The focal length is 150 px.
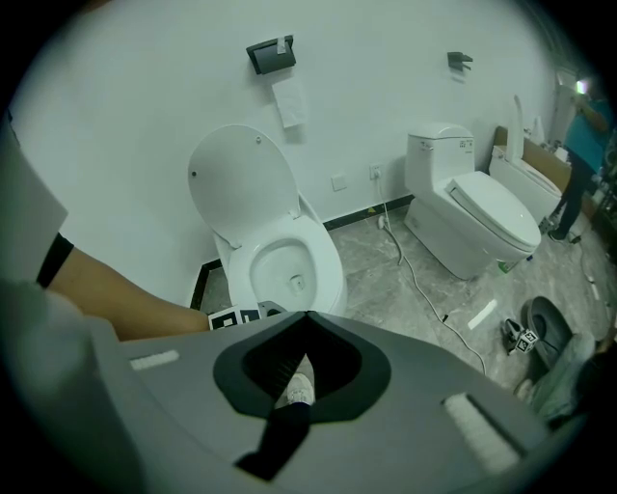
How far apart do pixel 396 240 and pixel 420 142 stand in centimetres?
56.3

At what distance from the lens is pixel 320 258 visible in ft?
1.399

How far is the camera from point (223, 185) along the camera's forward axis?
436 millimetres

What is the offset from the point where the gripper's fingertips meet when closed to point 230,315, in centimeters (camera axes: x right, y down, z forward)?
(-10.8, 5.7, 8.2)

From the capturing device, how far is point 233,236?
0.541 meters

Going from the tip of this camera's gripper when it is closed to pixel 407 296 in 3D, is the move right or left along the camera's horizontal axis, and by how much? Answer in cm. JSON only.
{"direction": "right", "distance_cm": 49.8}

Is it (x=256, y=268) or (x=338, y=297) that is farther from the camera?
(x=256, y=268)

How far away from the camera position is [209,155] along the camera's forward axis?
0.371m

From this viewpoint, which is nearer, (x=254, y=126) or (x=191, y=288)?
(x=254, y=126)

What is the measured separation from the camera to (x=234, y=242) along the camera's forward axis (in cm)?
55.0

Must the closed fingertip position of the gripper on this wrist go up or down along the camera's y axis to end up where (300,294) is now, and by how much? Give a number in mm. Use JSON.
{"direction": "down", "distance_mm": 158}

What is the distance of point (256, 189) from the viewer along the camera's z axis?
482 mm

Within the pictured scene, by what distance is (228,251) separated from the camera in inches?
21.48

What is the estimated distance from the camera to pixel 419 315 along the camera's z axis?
54.3 cm

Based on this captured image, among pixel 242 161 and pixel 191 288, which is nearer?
pixel 242 161

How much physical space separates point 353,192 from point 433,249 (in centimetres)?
59.1

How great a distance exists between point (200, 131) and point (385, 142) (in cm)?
94.3

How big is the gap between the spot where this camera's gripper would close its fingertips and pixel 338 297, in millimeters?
268

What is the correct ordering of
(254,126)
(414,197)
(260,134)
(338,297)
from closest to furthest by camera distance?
1. (338,297)
2. (260,134)
3. (254,126)
4. (414,197)

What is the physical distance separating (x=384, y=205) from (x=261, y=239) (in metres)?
0.868

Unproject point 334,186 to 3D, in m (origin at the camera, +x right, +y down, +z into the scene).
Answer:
(0.153, -0.326, 0.819)

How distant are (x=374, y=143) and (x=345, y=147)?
0.173 meters

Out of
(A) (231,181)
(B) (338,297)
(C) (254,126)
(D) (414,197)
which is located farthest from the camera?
(D) (414,197)

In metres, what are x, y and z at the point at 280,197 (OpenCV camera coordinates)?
(-0.104, -0.166, 0.522)

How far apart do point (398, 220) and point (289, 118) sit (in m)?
0.911

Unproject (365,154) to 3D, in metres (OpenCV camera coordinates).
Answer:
(0.319, -0.482, 0.704)

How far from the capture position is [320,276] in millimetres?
390
